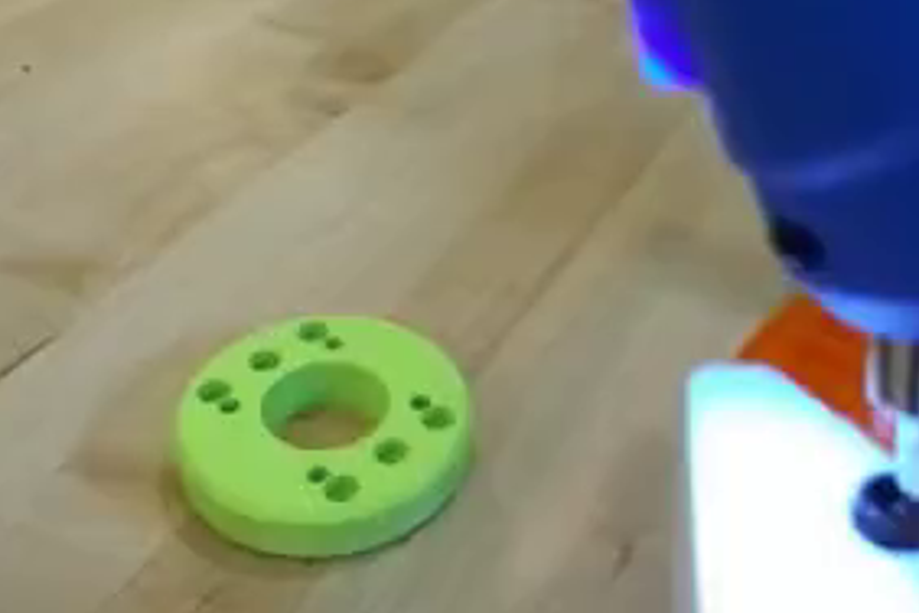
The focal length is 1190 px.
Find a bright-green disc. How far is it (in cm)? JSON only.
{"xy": [294, 497], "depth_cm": 33.7}
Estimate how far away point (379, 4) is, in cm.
63.4
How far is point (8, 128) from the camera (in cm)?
50.7
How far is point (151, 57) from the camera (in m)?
0.567
